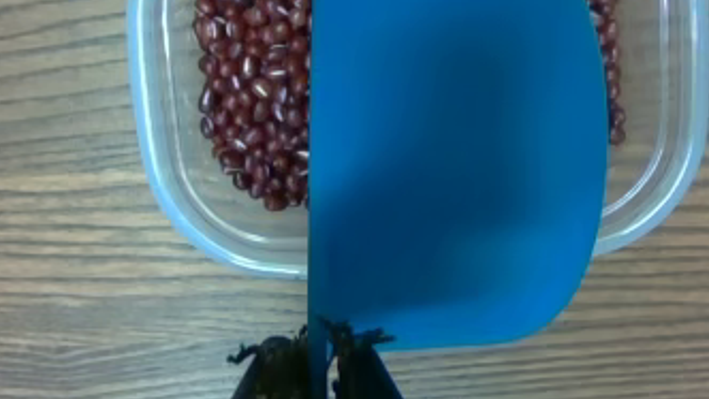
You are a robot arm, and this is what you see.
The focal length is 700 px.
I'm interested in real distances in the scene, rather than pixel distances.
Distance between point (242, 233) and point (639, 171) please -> Approx. 4.7 inches
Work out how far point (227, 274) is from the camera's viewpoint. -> Approx. 11.1 inches
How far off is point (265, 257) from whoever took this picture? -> Approx. 8.0 inches
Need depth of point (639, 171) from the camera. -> Approx. 8.2 inches
